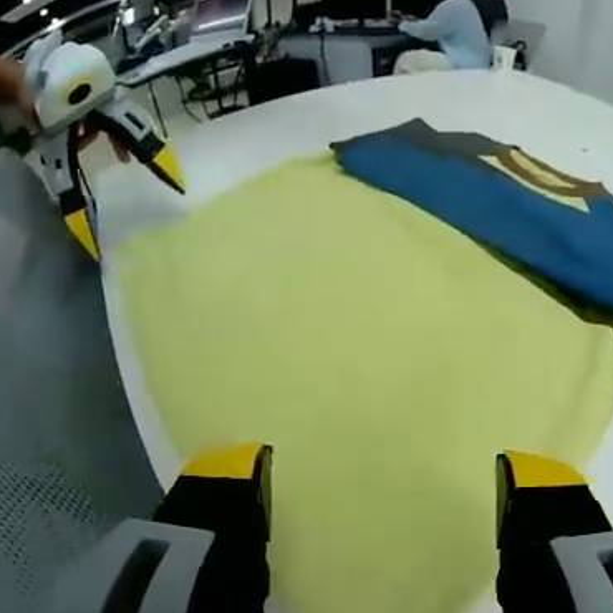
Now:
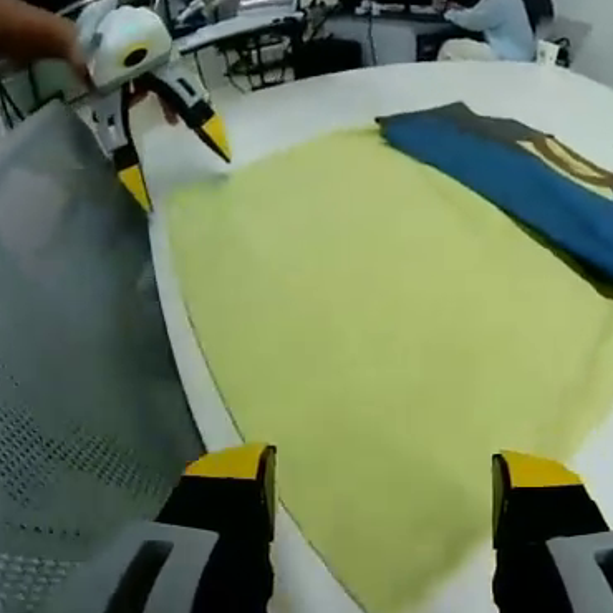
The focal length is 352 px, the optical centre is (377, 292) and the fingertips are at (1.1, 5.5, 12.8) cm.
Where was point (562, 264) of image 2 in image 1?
[537, 289]
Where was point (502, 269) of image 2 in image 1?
[474, 303]
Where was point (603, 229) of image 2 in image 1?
[577, 245]
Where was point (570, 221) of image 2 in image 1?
[542, 239]
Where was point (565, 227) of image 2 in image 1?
[537, 247]
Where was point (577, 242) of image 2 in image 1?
[551, 263]
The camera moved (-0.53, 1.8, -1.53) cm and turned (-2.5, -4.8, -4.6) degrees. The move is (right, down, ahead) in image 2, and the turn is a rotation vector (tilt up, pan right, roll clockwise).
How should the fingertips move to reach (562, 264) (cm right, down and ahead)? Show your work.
In image 1: (537, 289)
Lens distortion: too large to triangulate
Depth ~ 23.1 cm
Right of the camera ~ 13.5 cm
Down from the camera ~ -2.0 cm
From the fingertips = (right, down, depth) - fingertips = (13.5, -2.0, 23.1) - (1.1, 5.5, 12.8) = (12.4, -7.5, 10.3) cm
Between the fingers? no
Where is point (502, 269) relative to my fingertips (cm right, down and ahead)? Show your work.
In image 1: (474, 303)
Lens distortion: small
Corrected for the turn = (474, 303) rotated by (2.5, 4.8, 4.6) degrees = (506, 297)
Parallax in y = 297 - 269 = 28 px
Pixels from centre = 297 - 292 = 5 px
Depth = (focal length * move down - pixels from centre * move ahead) / parallax = (352 * 1.8 - 5 * (-1.53)) / 28 = (633.6 - (-7.65)) / 28 = 641.25 / 28 = 22.9 cm
Right of the camera ~ 8.6 cm
Down from the camera ~ -1.6 cm
From the fingertips = (right, down, depth) - fingertips = (8.6, -1.6, 22.9) - (1.1, 5.5, 12.8) = (7.5, -7.1, 10.1) cm
Between the fingers? no
